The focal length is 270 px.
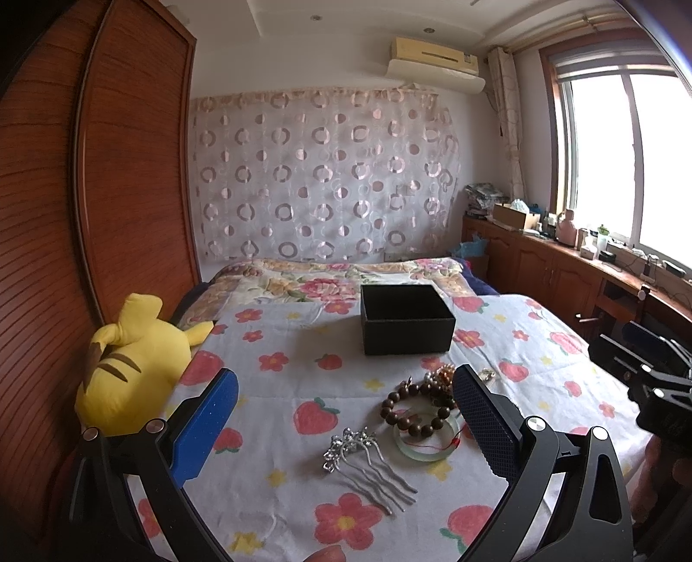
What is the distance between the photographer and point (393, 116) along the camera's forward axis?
1819 millimetres

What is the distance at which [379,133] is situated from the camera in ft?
6.156

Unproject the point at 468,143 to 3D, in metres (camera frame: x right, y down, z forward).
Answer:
(1.115, -1.363, 1.950)

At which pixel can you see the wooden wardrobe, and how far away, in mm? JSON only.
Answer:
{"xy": [130, 174], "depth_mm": 636}

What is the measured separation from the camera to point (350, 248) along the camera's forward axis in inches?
88.77

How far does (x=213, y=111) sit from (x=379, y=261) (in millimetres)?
1989

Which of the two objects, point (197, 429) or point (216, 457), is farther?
point (216, 457)

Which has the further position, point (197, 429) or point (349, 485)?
point (349, 485)

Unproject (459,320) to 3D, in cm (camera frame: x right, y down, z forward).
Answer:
(20.6, 4.9, 45.0)

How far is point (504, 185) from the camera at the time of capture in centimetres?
197.3

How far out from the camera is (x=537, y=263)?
1.368 m

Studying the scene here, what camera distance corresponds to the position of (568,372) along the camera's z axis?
0.290 metres

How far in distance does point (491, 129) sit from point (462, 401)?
275.4 centimetres

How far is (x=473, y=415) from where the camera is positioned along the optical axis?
0.085 meters

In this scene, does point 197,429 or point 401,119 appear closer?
point 197,429

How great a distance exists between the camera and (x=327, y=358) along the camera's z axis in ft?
1.202

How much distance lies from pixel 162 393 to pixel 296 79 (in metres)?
2.300

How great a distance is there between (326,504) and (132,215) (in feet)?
3.321
